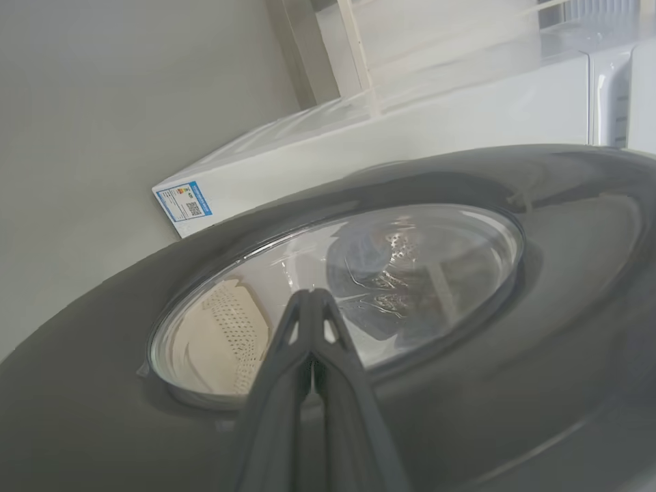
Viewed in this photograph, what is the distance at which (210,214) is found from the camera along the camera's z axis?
2.032 feet

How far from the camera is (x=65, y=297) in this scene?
47.1cm

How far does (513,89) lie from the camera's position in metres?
0.356

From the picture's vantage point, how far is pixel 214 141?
759mm

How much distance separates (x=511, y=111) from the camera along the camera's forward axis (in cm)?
36.8

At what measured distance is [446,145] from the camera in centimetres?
39.9
